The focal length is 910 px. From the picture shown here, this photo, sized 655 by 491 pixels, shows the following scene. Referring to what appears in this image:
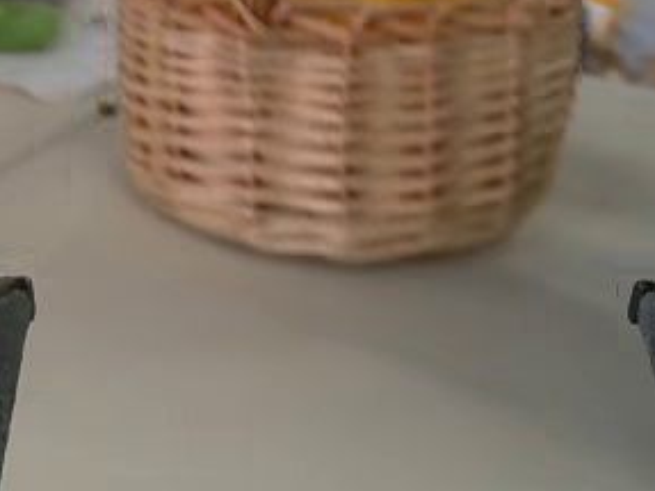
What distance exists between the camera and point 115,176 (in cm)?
40.0

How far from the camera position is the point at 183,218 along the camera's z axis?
359mm

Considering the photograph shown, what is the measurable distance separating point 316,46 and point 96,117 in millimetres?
198

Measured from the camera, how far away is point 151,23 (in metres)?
0.331

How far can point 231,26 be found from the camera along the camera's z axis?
0.310 meters

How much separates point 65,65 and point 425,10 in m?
0.296

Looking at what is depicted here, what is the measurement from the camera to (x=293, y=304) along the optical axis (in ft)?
1.068

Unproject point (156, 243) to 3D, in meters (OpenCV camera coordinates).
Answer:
(-0.067, -0.001, 0.351)

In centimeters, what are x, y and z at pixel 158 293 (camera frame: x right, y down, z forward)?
(-6.0, 1.7, 32.0)

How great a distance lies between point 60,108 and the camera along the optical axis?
0.468 meters

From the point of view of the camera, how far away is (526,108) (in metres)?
0.345

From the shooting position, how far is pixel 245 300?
32.4cm

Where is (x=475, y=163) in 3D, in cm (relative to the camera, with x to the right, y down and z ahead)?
(5.4, -3.0, 33.9)

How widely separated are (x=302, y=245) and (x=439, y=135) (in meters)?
0.066

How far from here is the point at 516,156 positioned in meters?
0.352
